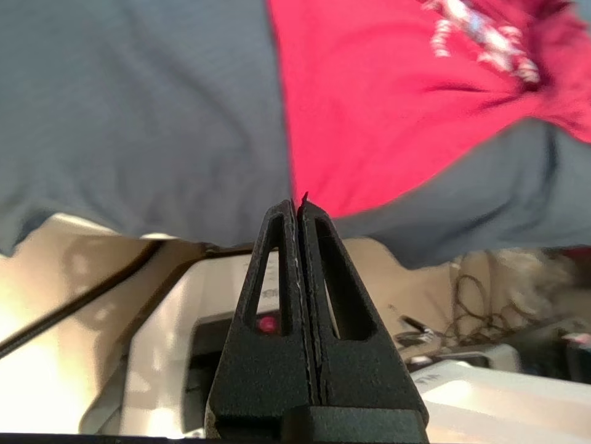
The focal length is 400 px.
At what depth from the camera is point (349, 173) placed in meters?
0.407

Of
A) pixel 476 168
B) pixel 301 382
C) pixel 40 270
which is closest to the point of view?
pixel 301 382

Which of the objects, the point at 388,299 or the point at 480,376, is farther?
the point at 388,299

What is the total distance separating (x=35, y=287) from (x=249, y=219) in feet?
1.715

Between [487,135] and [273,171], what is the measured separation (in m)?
0.285

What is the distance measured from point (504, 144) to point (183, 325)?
0.516 meters

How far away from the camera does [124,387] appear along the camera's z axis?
0.567 m

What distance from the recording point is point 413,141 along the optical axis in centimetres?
43.4

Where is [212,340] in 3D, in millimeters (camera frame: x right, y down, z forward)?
(-134, 190, 631)

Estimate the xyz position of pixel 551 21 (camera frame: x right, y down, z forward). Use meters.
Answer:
(0.338, -0.265, 0.562)

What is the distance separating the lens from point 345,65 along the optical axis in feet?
1.235

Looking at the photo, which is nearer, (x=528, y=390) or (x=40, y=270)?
(x=528, y=390)

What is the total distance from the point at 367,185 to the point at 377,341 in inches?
14.05

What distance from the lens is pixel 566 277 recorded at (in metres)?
1.482

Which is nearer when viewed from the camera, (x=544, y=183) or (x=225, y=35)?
(x=225, y=35)

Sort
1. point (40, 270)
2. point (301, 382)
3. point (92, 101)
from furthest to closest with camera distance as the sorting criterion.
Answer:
point (40, 270) > point (92, 101) > point (301, 382)

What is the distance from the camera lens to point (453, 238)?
659 mm

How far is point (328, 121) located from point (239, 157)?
9.1 cm

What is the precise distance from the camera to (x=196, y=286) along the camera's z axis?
2.042ft

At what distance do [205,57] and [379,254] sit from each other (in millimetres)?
941

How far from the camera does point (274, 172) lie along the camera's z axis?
379 mm

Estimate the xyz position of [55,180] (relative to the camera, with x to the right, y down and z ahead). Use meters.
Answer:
(-0.185, -0.032, 0.294)

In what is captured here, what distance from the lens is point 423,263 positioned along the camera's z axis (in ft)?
2.438
